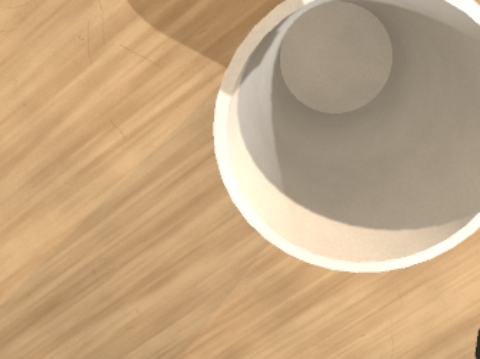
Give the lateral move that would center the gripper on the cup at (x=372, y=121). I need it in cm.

4.1 centimetres right

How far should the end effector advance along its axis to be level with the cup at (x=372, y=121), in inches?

roughly 4.7 inches

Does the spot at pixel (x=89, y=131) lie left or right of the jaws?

left

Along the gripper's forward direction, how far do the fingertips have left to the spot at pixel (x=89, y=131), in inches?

roughly 5.5 inches

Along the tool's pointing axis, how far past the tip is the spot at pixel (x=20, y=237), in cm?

roughly 13.9 centimetres

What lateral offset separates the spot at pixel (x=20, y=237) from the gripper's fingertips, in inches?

4.6 inches left

